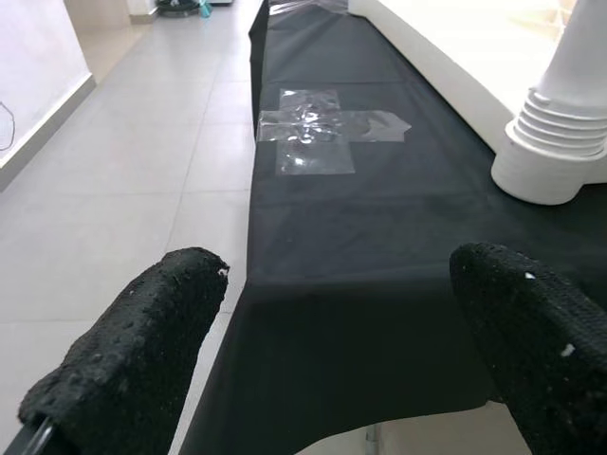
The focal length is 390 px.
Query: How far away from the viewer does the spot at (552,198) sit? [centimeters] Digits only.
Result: 24.1
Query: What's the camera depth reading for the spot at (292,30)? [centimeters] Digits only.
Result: 55.1
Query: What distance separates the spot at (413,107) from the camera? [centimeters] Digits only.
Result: 36.1
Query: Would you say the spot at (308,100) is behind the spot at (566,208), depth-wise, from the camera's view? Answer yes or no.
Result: yes
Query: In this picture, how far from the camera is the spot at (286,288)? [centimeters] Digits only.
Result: 20.2
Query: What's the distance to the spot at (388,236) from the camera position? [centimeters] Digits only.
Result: 22.8
